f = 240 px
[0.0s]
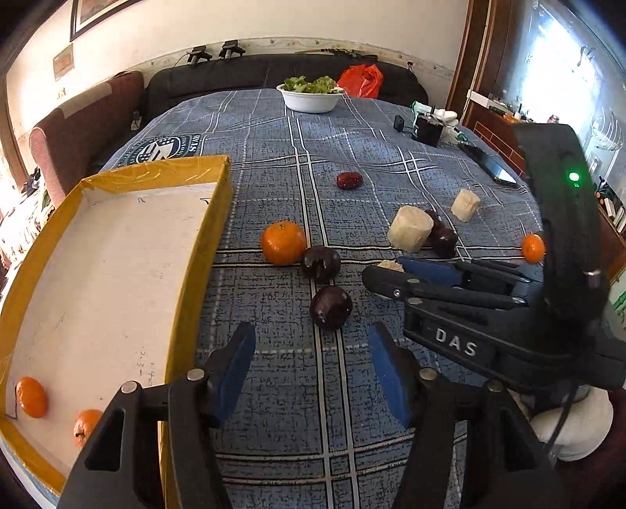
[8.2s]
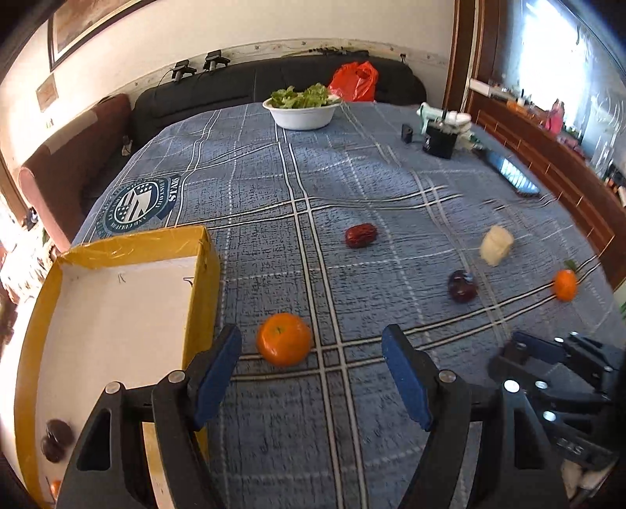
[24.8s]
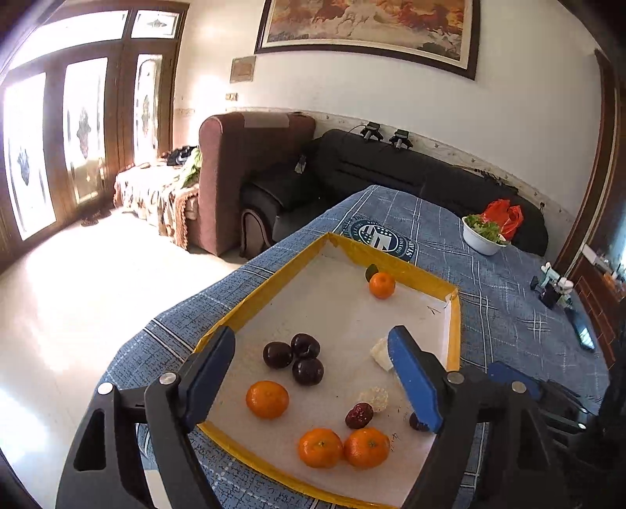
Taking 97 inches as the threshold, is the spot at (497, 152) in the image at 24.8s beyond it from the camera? No
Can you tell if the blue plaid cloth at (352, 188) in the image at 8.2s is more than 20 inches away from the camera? No
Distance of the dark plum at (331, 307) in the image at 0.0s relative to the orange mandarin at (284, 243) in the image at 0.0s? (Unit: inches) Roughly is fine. Approximately 2 inches.
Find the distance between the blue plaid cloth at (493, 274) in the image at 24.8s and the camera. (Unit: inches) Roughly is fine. That's 16 inches.
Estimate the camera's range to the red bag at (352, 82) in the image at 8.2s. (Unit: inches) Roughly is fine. Roughly 31 inches.
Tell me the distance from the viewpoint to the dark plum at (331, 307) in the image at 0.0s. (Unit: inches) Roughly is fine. Maybe 6 inches.
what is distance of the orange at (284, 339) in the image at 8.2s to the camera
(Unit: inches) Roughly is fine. It's roughly 5 inches from the lens.
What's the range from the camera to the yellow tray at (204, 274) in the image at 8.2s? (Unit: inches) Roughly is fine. Depth: 6 inches.
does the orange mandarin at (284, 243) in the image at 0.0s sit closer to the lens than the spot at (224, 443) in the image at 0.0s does No
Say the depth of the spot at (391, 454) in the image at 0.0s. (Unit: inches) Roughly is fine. Roughly 4 inches from the viewpoint.
